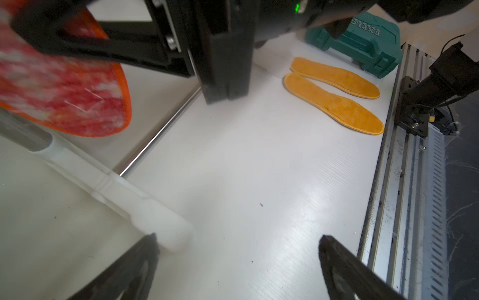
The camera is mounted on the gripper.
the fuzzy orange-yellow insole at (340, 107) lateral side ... Right
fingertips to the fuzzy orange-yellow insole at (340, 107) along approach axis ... 30.0 cm
